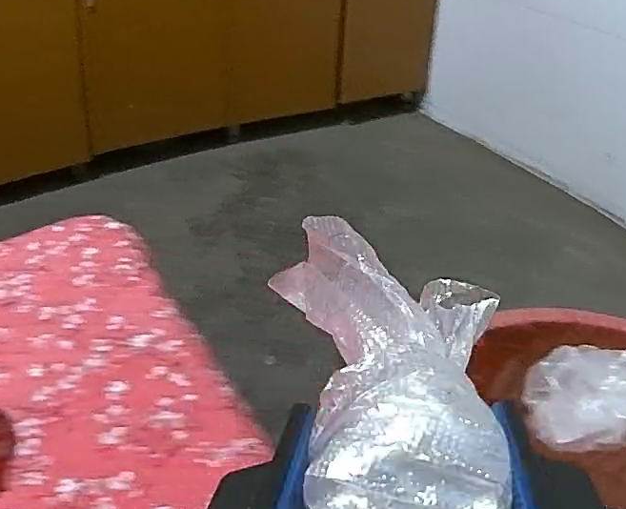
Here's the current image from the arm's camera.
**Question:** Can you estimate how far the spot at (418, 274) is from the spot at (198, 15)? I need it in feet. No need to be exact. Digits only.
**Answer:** 3

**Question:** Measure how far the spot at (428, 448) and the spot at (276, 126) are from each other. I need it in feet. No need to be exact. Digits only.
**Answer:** 6

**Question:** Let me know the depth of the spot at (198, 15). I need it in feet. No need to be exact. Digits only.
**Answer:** 5

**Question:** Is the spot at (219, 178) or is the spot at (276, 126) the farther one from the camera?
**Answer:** spot at (276, 126)

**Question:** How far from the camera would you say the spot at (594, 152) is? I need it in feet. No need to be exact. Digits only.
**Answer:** 5

